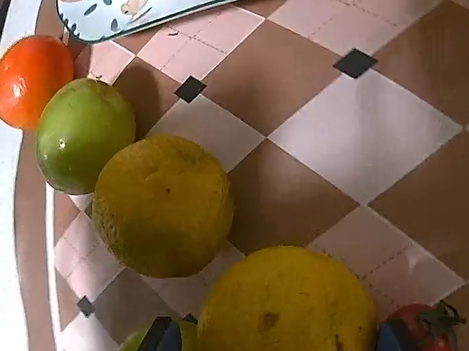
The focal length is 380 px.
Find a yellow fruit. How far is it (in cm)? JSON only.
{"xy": [162, 204], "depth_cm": 13.2}
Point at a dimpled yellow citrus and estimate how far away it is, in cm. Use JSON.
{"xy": [288, 323], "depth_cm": 10.4}
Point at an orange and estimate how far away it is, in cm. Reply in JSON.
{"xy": [35, 68], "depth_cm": 18.2}
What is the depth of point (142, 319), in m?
0.198
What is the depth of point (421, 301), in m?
0.143
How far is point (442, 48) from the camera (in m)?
0.135
